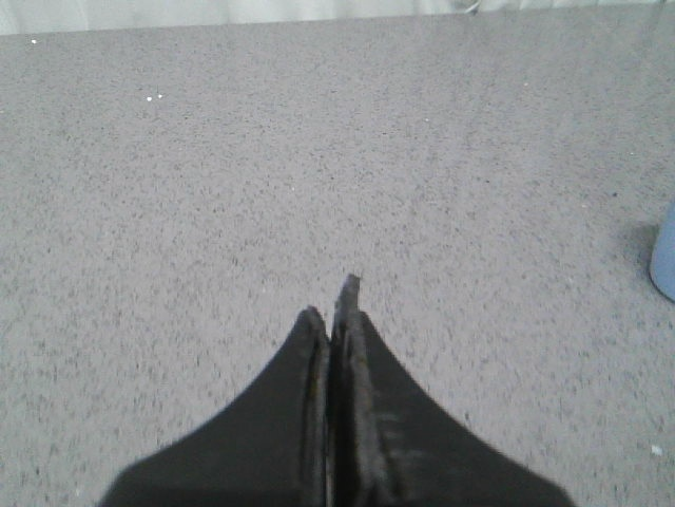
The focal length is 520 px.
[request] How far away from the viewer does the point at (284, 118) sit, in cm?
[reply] roughly 53.8 centimeters
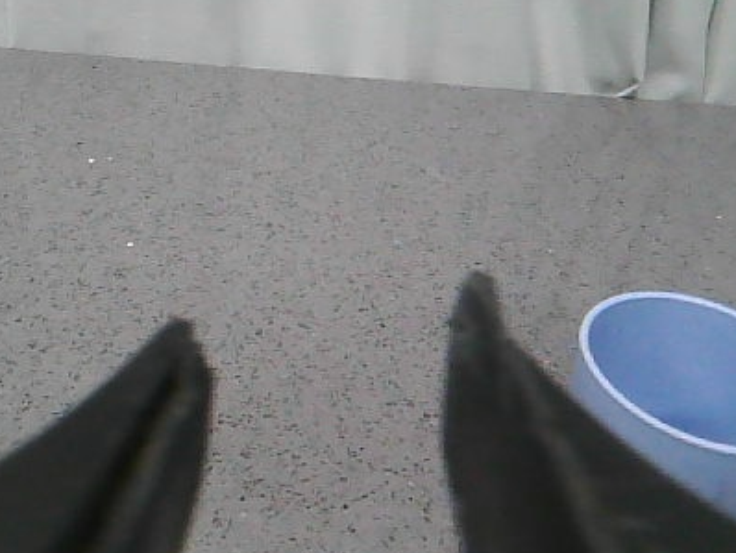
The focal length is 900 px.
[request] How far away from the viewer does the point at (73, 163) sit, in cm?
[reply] roughly 57.8 centimeters
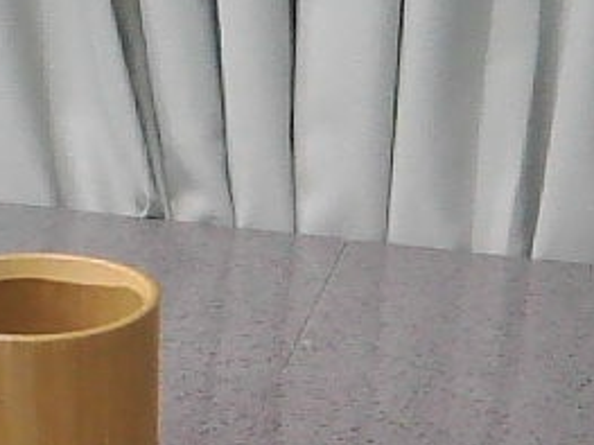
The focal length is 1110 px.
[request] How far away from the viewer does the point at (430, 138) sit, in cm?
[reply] roughly 81.6 centimeters
